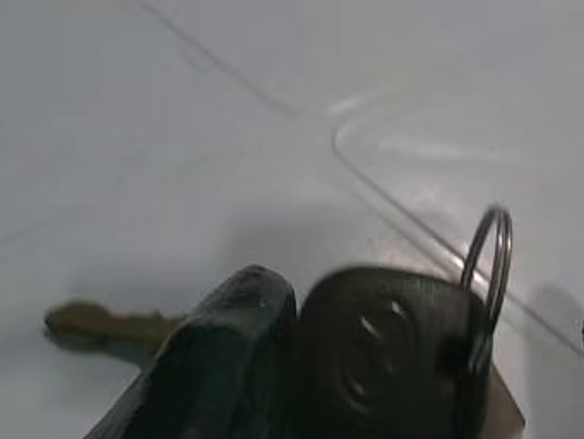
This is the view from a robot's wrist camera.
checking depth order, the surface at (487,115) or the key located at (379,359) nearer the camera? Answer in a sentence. The key located at (379,359) sits closer.
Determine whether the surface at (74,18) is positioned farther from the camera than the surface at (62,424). yes
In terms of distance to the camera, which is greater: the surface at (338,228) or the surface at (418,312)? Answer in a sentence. The surface at (338,228) sits farther back.
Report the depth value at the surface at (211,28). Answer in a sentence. It's 7.6 inches away.
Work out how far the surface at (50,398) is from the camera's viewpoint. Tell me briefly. Maybe 4.7 inches.
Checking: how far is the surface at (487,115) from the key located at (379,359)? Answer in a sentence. I get 3.4 inches.
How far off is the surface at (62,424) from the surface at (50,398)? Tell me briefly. Just about 0.2 inches.
